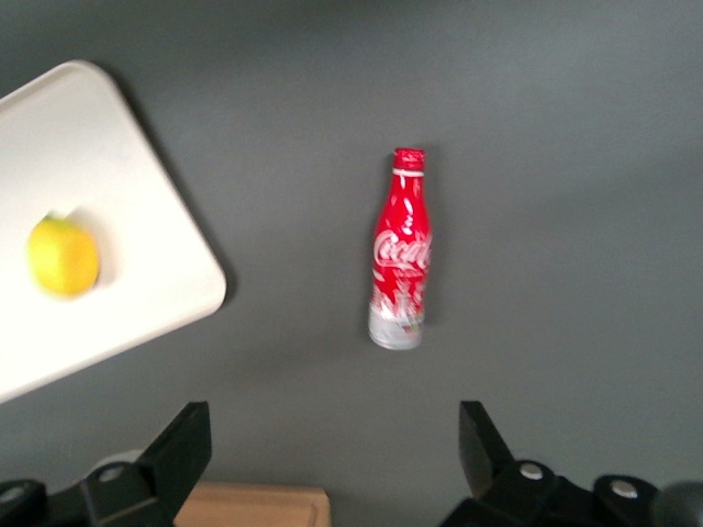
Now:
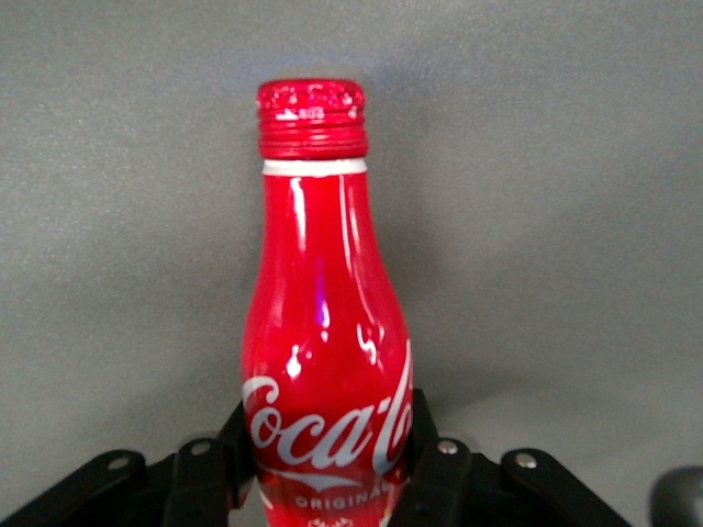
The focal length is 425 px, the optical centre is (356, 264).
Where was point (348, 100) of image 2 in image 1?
[421, 156]
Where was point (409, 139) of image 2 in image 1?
[438, 168]
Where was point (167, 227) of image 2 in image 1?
[352, 189]
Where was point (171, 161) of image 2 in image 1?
[358, 167]
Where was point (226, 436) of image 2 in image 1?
on the gripper
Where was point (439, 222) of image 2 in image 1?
[446, 197]
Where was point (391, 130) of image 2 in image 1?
[432, 164]
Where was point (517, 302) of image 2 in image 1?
[472, 230]
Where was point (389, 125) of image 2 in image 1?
[432, 162]
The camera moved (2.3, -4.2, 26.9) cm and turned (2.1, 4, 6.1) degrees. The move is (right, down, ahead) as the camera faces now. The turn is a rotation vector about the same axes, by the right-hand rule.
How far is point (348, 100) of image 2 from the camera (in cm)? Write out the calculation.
Match in image 1: (421, 156)
Lens distortion: small
Corrected for the turn = (421, 156) rotated by (-2.1, -4, -6.1) degrees = (380, 169)
Shift in y = 169 - 100 = 69 px
Pixels from centre = 169 - 264 = -95 px
Depth = (focal length * move down - pixels from centre * move ahead) / shift = (425 * (-4.2) - (-95) * 26.9) / 69 = (-1785 - (-2555.5)) / 69 = 770.5 / 69 = 11.2 cm
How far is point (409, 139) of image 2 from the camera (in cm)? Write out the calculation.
Match in image 1: (438, 168)
Lens distortion: small
Corrected for the turn = (438, 168) rotated by (-2.1, -4, -6.1) degrees = (398, 179)
Shift in y = 179 - 139 = 40 px
Pixels from centre = 179 - 264 = -85 px
Depth = (focal length * move down - pixels from centre * move ahead) / shift = (425 * (-4.2) - (-85) * 26.9) / 40 = (-1785 - (-2286.5)) / 40 = 501.5 / 40 = 12.5 cm
